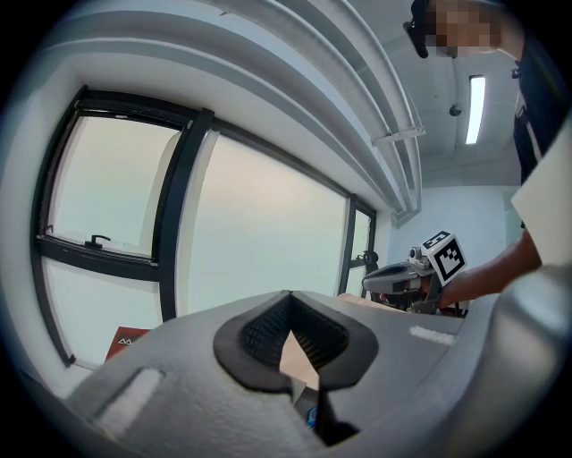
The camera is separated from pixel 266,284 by 94 cm.
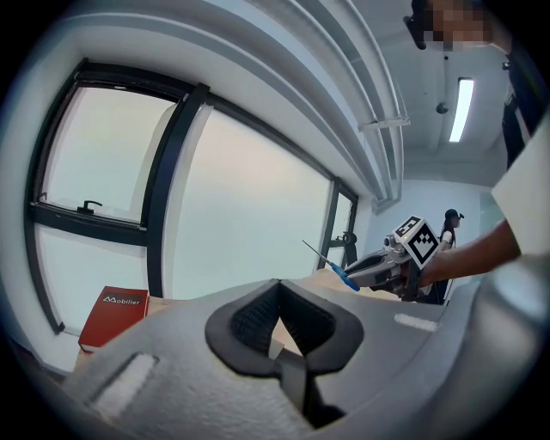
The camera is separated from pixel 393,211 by 229 cm.
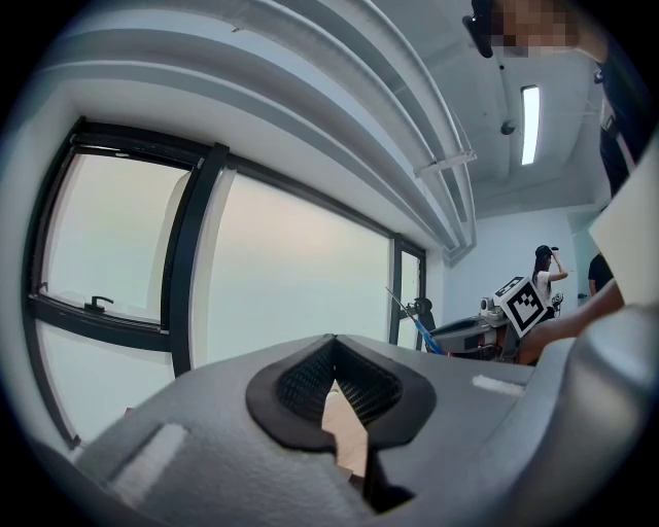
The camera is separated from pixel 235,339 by 65 cm.
